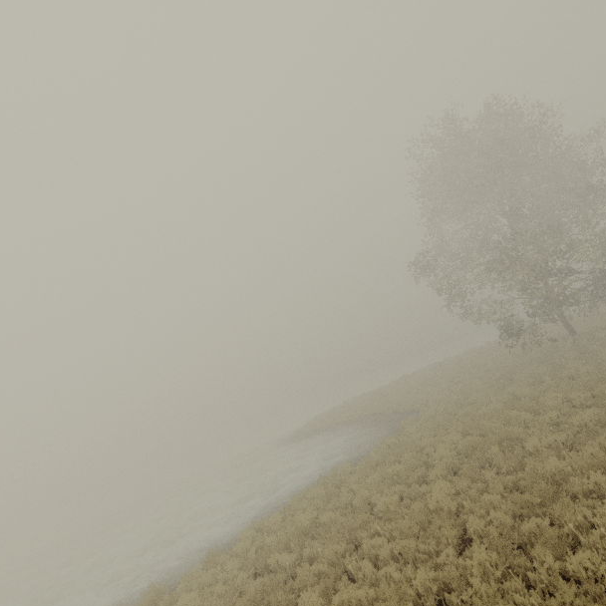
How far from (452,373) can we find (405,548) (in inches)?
954

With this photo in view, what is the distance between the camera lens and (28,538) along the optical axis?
113 ft

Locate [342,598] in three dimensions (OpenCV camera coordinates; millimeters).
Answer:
(760, 5687, 5987)

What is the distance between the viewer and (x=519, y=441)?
33.9 ft

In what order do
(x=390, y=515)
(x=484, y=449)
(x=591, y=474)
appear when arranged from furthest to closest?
1. (x=484, y=449)
2. (x=390, y=515)
3. (x=591, y=474)

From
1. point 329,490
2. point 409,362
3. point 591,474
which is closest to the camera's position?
point 591,474

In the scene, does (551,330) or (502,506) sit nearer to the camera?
(502,506)

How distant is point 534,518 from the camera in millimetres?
6091

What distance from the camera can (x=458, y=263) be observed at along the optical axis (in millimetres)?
23981

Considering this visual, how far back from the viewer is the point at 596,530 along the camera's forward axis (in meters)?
5.58

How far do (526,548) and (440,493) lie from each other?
2553mm

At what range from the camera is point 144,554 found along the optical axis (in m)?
15.0

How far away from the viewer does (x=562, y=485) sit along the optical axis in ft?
24.7

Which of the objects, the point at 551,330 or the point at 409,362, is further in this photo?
the point at 409,362

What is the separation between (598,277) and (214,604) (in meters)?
26.1

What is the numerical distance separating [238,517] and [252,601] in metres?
7.77

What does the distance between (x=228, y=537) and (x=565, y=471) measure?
11994 mm

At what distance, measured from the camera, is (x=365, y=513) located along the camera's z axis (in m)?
8.85

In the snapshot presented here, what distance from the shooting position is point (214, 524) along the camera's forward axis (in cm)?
1508

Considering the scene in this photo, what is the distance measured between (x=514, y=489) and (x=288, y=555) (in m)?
6.19

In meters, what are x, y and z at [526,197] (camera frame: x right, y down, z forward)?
(16.47, -7.67, 23.30)

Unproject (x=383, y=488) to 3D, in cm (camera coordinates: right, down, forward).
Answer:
(278, 644, 1082)
